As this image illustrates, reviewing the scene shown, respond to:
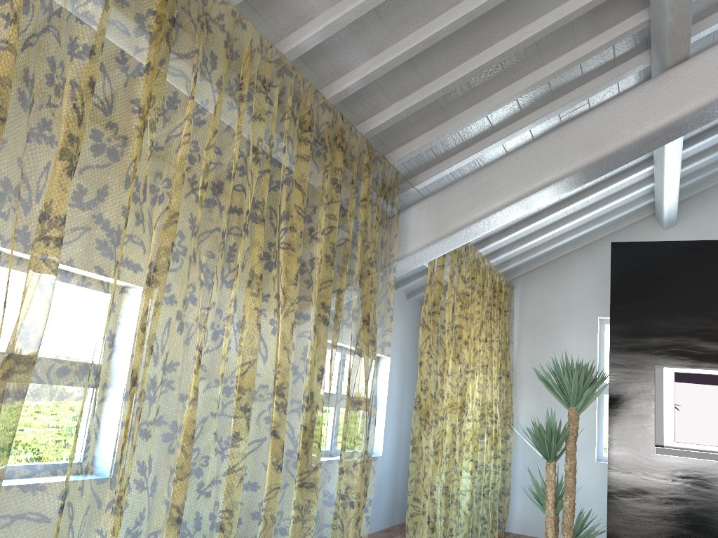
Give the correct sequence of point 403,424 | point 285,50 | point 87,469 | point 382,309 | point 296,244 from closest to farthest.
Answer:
1. point 285,50
2. point 87,469
3. point 403,424
4. point 382,309
5. point 296,244

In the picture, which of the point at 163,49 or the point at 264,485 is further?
the point at 163,49

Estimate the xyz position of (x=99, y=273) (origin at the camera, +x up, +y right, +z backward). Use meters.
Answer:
(-0.05, -2.82, -6.77)

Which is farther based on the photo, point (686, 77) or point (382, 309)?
point (382, 309)

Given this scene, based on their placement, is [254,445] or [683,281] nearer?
[683,281]

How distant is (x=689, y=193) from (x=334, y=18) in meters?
5.01

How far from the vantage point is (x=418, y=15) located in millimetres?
2940

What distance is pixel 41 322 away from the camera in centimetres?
1499

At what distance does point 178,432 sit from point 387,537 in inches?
96.5

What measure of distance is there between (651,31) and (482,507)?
14.0 metres

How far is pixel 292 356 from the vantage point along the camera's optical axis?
7.33 metres

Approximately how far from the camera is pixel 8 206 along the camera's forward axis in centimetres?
657

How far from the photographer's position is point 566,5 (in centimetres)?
318

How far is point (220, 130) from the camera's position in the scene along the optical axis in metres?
7.59

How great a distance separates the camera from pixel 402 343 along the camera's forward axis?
6.33 metres

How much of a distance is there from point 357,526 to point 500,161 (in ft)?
26.7

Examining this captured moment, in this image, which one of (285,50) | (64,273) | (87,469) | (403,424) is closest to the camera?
(285,50)

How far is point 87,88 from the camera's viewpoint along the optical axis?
1022cm

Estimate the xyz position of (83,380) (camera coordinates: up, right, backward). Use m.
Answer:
(-1.13, -2.79, -6.31)

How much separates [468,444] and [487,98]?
42.8ft

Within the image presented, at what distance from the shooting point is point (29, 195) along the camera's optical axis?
6662 millimetres

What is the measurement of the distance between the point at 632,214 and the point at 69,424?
20.3 ft

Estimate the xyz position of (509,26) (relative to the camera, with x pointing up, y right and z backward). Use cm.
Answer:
(125, 78, -322)
